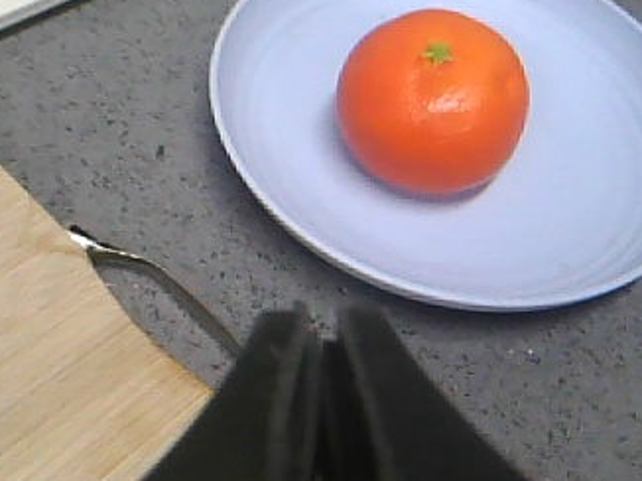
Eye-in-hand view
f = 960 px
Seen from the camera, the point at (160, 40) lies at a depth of 0.419 m.
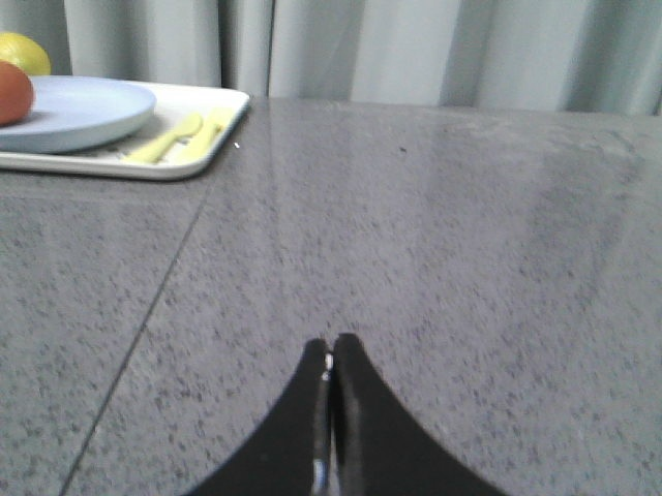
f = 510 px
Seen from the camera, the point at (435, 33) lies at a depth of 0.656 m.
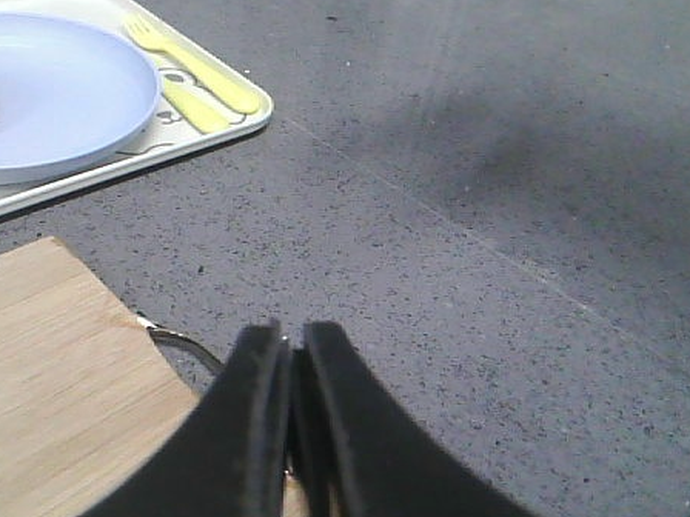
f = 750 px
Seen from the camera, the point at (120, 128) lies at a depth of 0.489 m.
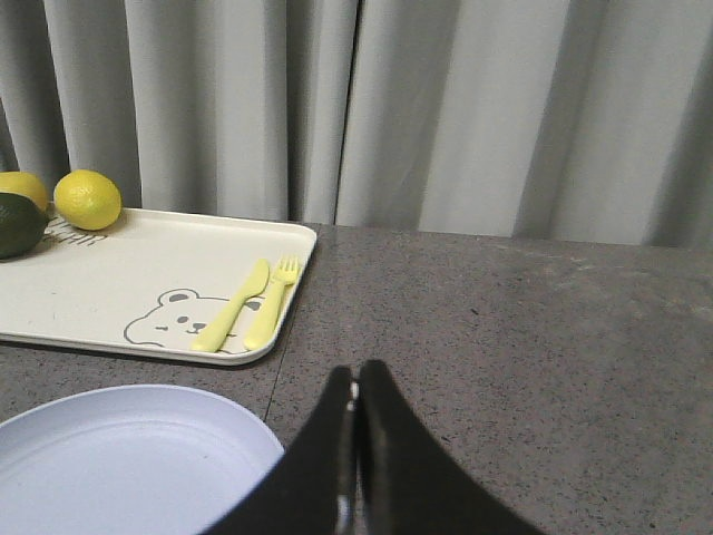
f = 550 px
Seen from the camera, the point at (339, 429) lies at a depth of 0.085 m.
